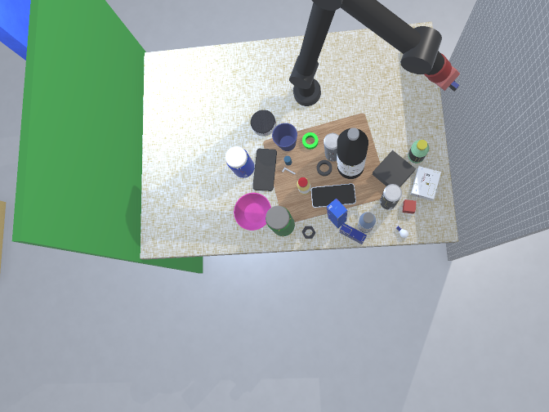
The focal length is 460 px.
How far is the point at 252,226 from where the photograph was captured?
4.889ft

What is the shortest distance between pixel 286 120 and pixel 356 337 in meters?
1.086

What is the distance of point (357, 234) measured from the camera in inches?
54.86

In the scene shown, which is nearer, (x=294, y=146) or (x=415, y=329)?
(x=294, y=146)

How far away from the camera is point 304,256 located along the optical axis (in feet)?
7.175

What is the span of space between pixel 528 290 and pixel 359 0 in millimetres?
1640

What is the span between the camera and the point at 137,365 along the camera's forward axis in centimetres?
219.6

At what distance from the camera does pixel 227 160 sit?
56.27 inches

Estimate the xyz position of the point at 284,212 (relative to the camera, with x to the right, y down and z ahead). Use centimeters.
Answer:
(3.0, 2.1, 134.5)

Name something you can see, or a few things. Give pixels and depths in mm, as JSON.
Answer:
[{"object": "can", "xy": [390, 196], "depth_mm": 1326}, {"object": "bottle", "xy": [366, 222], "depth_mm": 1318}, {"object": "phone", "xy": [265, 169], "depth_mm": 1528}, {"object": "box", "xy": [336, 212], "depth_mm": 1283}]

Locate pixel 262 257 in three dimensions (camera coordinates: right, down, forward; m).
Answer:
(-0.057, 0.252, 2.214)

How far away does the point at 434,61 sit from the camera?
1.017 metres

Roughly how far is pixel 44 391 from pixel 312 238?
1.664m

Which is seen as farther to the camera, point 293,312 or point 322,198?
point 293,312

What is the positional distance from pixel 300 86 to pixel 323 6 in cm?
44.9

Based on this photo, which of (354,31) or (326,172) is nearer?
(326,172)

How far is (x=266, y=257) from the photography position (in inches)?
87.07

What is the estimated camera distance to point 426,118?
149.6cm
